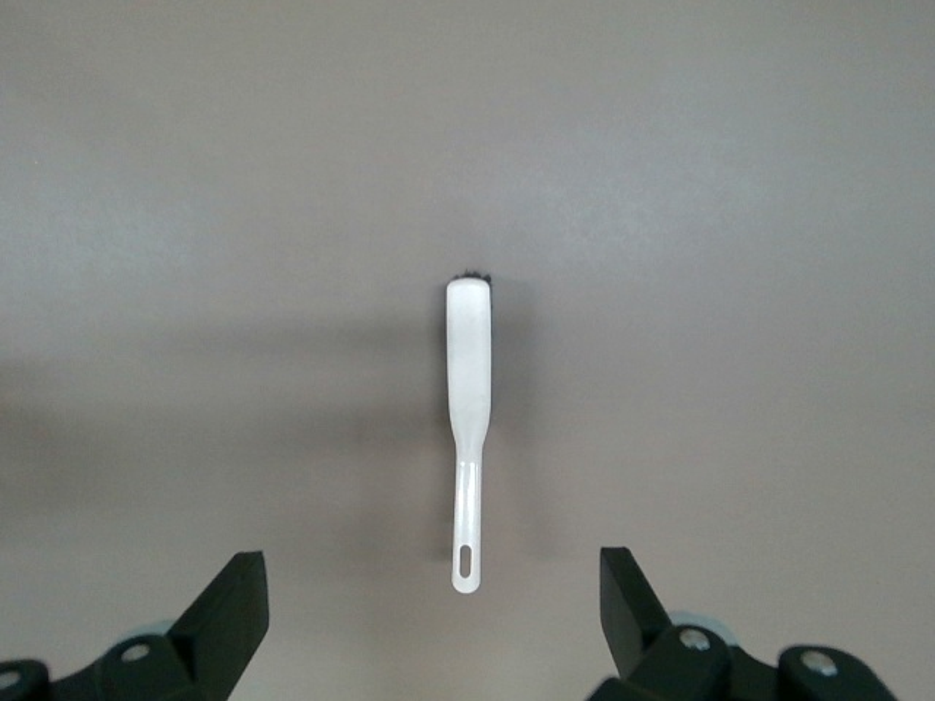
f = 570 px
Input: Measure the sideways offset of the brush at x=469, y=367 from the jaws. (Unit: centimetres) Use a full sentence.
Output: The side-to-side move that centers the gripper on the brush at x=469, y=367 is 1.3 centimetres right.
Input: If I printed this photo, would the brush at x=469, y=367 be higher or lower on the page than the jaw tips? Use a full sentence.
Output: In the photo, the brush at x=469, y=367 appears higher than the jaw tips.
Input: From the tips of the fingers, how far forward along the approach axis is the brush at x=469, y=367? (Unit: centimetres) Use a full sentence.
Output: Moving straight along its axis, the tool tip reaches the level of the brush at x=469, y=367 after 36.4 centimetres.
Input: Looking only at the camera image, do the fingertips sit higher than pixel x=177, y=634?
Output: Yes.
